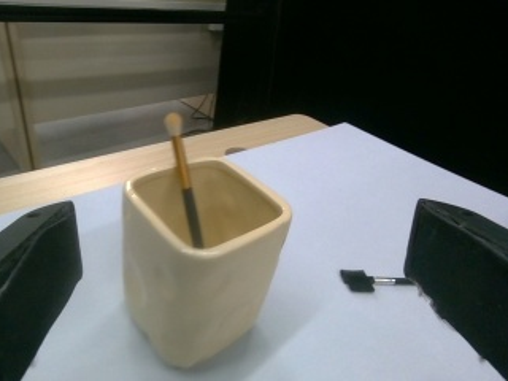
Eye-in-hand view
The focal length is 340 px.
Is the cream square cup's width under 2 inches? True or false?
False.

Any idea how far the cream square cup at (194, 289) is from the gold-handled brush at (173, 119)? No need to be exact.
Approximately 4 inches.

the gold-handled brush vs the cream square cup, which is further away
The gold-handled brush.

